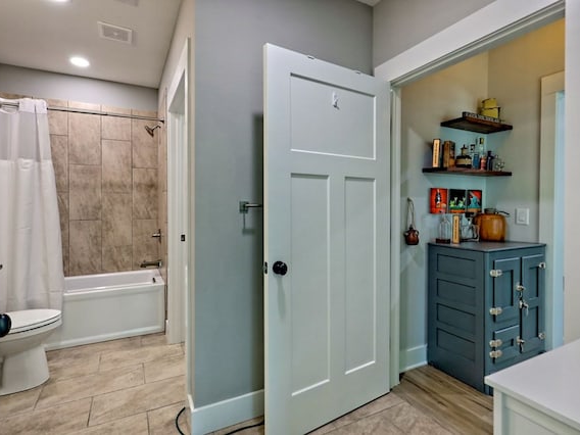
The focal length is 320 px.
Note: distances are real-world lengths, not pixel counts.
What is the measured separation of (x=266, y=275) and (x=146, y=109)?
301cm

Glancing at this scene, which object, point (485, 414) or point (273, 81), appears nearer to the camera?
point (273, 81)

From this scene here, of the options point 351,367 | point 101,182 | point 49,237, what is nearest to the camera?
point 351,367

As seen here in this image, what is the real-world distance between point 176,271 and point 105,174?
1581mm

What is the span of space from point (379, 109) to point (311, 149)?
0.59 meters

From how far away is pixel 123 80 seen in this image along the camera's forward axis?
339cm

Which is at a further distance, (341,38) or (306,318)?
(341,38)

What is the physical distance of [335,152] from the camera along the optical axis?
1.73m

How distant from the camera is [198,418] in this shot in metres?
1.64

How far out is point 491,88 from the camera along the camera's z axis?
2740 mm

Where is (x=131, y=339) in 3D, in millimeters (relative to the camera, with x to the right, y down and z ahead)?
(-1478, 1135, 2925)

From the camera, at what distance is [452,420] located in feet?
5.84

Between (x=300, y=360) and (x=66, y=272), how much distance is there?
9.60 feet

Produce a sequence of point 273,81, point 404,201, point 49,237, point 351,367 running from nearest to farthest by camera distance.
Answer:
point 273,81, point 351,367, point 404,201, point 49,237

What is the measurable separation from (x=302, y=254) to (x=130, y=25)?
2.15 metres

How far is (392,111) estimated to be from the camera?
2.08 metres

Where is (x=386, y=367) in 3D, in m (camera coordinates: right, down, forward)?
(0.61, 0.94, 2.01)

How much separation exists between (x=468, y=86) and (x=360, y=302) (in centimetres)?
207

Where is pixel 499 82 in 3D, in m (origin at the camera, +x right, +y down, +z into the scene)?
(1.75, -1.13, 2.68)

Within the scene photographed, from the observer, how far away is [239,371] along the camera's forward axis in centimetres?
175

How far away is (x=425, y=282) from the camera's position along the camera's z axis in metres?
2.43

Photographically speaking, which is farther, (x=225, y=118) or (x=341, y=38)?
(x=341, y=38)

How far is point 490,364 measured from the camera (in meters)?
2.05
